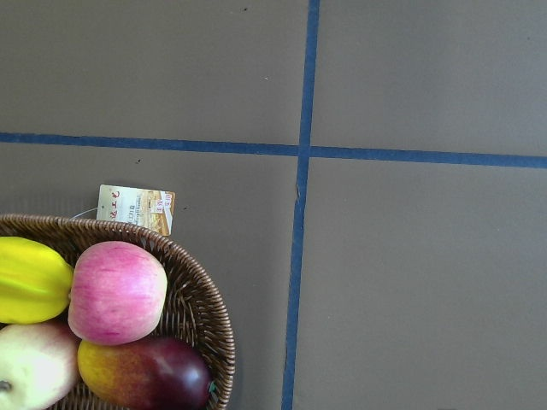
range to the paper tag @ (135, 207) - 37 centimeters
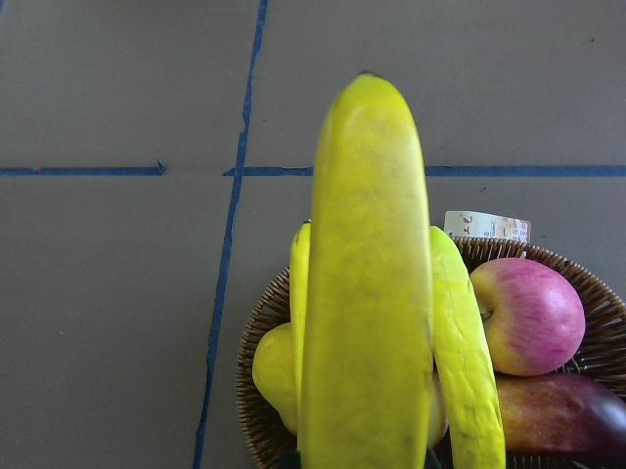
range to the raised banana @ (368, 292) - 11 centimeters
